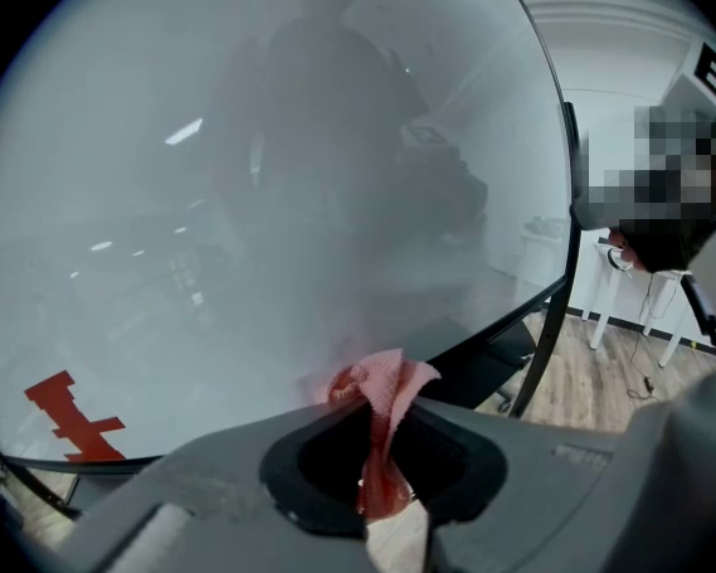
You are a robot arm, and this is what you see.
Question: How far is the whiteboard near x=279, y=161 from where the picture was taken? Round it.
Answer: 7cm

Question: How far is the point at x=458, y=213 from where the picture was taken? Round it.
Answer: 12cm

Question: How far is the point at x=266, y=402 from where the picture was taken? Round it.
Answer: 9cm

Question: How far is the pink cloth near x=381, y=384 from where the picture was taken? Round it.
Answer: 9cm

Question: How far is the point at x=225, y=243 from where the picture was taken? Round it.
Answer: 7cm

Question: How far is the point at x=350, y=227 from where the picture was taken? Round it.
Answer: 9cm

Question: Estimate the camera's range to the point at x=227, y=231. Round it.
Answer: 7cm

